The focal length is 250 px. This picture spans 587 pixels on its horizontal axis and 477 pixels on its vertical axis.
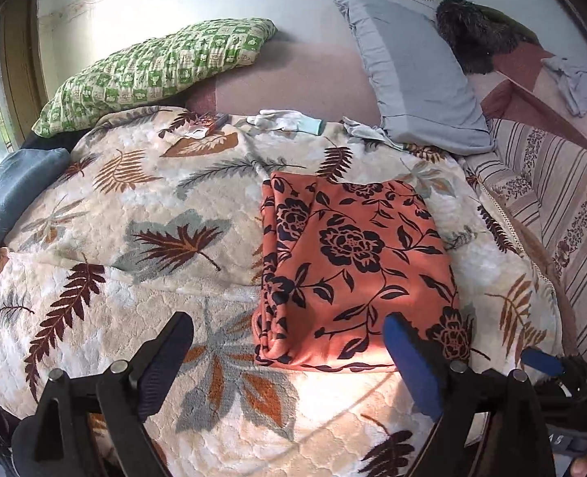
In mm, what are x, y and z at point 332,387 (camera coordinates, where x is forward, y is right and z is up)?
(208, 39, -143)

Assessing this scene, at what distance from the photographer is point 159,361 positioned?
0.234 ft

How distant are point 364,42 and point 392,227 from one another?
58.8cm

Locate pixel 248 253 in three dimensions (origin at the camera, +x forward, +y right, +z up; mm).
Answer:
(312, -57, -18)

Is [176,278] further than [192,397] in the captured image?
Yes

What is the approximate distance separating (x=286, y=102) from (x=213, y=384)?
0.624 m

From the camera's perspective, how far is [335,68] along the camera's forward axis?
564mm

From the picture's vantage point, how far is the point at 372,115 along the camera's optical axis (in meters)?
0.588

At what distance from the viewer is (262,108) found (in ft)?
1.914

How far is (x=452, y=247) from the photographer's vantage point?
0.362 meters

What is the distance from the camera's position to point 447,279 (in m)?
0.250

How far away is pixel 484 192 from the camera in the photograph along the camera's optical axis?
1.626 feet

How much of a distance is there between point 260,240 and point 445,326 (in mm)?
249

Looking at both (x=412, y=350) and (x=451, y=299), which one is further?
(x=451, y=299)

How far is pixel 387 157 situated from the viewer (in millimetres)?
542

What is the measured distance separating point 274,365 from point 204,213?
23.5 centimetres

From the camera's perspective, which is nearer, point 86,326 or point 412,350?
point 412,350

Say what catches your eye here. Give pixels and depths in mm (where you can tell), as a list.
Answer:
- green checked pillow (156, 71): 432 mm
- striped cover (552, 193)
- blue folded cloth (10, 201)
- leaf-patterned blanket (156, 225): 320 mm
- grey pillow (413, 75): 481 mm
